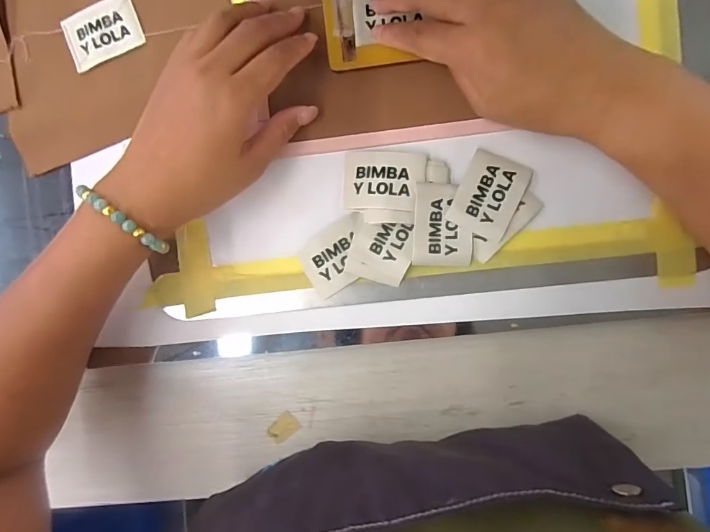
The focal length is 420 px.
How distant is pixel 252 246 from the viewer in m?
0.313

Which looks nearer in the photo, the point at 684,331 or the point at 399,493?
the point at 399,493

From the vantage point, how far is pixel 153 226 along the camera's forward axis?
0.256 meters

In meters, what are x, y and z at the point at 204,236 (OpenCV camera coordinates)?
(-0.111, -0.022, 0.314)

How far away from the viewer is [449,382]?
0.320m

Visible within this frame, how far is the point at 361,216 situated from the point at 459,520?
0.619 ft

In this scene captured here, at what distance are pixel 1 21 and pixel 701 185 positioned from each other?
1.592 ft

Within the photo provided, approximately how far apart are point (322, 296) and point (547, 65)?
200 millimetres

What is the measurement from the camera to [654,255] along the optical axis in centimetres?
28.5

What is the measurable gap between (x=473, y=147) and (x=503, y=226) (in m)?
0.058

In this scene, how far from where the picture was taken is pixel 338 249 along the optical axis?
30.1 cm

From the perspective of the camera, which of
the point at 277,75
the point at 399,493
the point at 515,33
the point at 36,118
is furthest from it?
the point at 36,118

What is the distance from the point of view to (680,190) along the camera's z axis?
0.784 feet

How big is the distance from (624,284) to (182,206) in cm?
29.7

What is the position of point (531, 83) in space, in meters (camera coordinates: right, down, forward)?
(0.101, -0.104, 0.241)

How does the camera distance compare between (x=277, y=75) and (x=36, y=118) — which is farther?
(x=36, y=118)

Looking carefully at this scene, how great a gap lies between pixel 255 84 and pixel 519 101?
0.157m

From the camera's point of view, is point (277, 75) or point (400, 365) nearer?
point (277, 75)

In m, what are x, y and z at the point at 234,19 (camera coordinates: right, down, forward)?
(-0.076, -0.156, 0.267)

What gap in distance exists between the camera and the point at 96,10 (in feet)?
1.022

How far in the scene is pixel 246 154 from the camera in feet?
0.889

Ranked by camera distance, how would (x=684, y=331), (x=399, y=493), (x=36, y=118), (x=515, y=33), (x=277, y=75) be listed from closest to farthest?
(x=399, y=493)
(x=515, y=33)
(x=277, y=75)
(x=684, y=331)
(x=36, y=118)

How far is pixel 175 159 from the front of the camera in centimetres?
24.8
